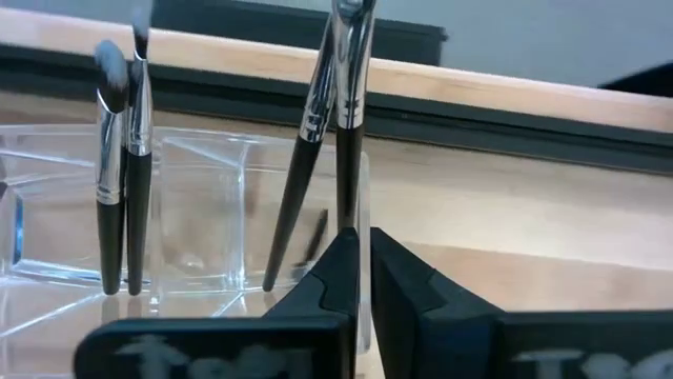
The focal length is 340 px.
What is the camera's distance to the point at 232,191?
179 millimetres

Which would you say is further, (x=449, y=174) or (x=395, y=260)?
(x=449, y=174)

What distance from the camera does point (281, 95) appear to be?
173 millimetres

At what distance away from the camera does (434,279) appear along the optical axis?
7.1 cm

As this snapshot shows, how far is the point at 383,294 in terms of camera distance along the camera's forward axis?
0.263 feet

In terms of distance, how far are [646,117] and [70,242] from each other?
1.011ft

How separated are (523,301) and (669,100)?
5.10 inches

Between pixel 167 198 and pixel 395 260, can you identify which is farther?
pixel 167 198

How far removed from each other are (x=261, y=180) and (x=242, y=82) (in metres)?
0.050

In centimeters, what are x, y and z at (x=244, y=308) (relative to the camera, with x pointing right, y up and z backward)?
(-4.7, -6.4, -17.9)

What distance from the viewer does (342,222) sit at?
0.121 m

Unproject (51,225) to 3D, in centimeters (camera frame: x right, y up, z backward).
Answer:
(-15.0, -2.1, -17.9)

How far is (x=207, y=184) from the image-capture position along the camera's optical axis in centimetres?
17.8

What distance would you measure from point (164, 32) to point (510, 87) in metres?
0.184

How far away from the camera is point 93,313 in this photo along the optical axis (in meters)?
0.181

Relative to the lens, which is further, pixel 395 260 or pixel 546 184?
pixel 546 184

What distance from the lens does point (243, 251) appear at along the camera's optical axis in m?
0.180
